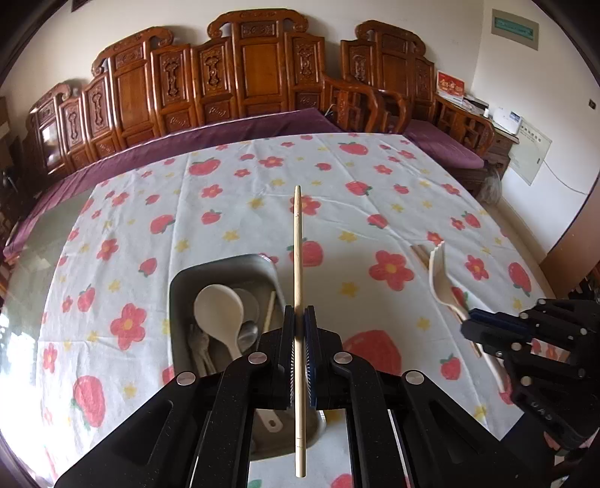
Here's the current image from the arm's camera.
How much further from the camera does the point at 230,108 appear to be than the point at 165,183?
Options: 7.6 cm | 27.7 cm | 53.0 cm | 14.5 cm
53.0 cm
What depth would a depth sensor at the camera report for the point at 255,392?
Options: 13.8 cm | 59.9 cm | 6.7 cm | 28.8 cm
6.7 cm
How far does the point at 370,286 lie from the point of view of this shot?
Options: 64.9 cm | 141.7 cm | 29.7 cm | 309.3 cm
29.7 cm
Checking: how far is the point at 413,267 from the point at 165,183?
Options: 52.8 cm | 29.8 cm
52.8 cm
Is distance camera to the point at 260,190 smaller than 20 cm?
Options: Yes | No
No
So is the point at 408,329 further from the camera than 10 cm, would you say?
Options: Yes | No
Yes
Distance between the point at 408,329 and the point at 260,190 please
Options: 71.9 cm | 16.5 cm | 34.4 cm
34.4 cm
